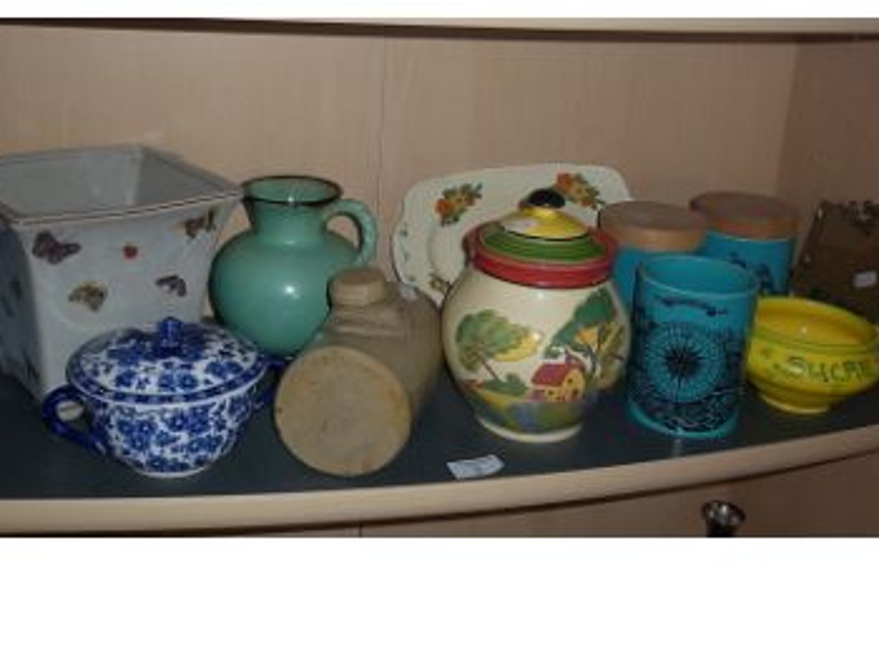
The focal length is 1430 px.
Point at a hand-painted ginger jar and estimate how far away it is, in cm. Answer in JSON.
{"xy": [536, 322], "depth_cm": 113.5}
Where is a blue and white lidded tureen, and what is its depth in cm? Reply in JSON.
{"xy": [161, 395], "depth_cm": 107.8}
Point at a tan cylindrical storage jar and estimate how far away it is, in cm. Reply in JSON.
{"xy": [360, 375], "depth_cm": 111.7}
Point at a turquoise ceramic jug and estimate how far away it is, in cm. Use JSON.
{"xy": [287, 260], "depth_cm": 121.5}
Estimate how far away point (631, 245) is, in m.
1.284
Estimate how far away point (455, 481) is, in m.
1.135
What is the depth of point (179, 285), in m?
1.190
